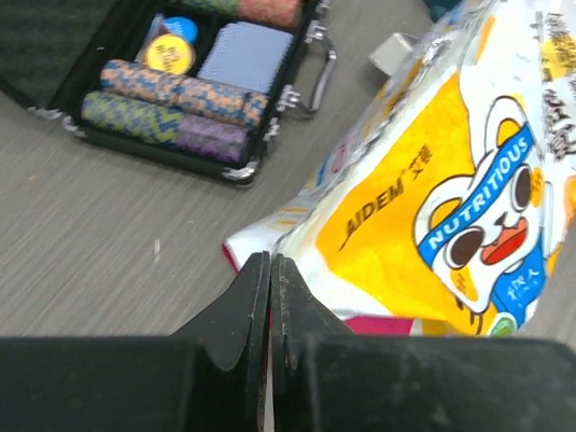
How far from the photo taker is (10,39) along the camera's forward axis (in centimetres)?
43.6

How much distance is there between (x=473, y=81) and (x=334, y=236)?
107mm

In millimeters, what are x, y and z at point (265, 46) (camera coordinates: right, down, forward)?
(-26, -189, 514)

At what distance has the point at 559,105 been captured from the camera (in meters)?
0.28

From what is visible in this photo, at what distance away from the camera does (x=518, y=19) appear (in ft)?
0.78

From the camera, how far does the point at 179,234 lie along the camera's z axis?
17.90 inches

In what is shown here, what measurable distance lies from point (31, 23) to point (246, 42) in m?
0.22

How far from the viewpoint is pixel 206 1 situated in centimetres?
53.4

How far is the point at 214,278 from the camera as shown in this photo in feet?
1.43

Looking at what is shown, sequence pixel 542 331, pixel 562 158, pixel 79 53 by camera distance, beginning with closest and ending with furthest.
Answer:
pixel 562 158, pixel 542 331, pixel 79 53

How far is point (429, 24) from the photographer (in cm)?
55.7

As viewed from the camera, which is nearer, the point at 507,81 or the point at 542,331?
the point at 507,81

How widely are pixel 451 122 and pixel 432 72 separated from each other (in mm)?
26

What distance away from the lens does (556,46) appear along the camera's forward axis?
0.865ft

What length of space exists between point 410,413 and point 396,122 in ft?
0.61

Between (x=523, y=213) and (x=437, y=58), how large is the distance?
0.10 metres

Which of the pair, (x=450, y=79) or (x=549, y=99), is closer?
(x=450, y=79)

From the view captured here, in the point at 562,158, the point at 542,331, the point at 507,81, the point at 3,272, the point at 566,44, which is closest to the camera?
the point at 507,81

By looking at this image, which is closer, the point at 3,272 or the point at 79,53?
the point at 3,272

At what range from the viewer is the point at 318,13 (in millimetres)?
524

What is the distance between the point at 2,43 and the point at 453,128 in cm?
42.8

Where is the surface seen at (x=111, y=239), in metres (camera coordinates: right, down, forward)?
(-0.175, 0.023, 0.454)

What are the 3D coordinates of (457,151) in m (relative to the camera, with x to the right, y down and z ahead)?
(0.079, -0.030, 0.219)
